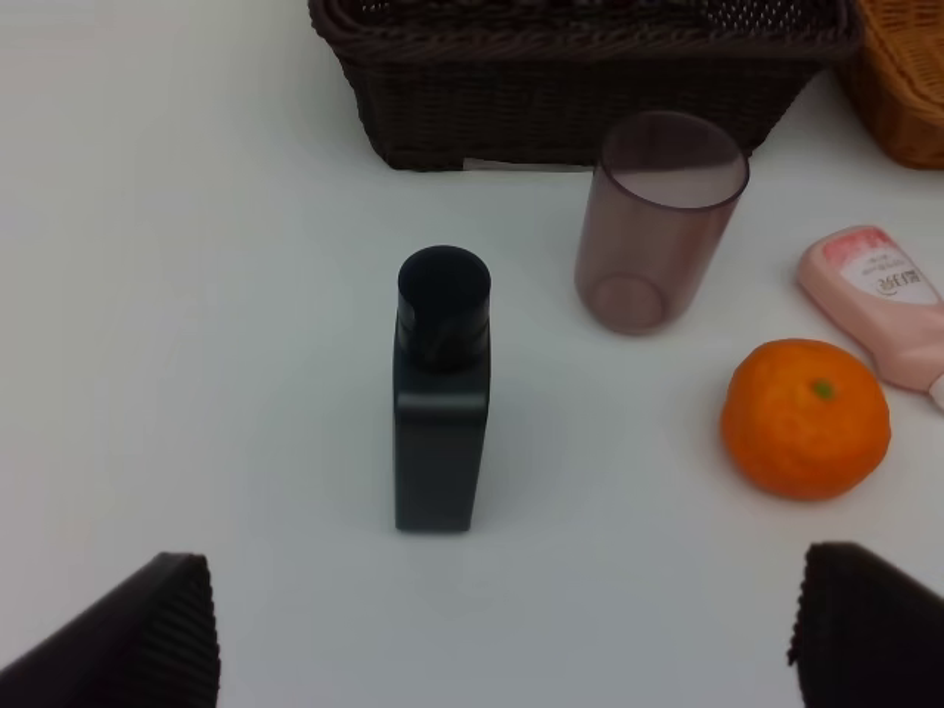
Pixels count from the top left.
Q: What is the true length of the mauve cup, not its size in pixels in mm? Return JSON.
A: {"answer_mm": 111}
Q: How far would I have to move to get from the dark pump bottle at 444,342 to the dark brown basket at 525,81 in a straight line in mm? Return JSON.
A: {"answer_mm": 236}
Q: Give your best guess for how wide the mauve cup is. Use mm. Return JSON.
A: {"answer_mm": 64}
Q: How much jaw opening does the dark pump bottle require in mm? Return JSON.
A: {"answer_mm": 32}
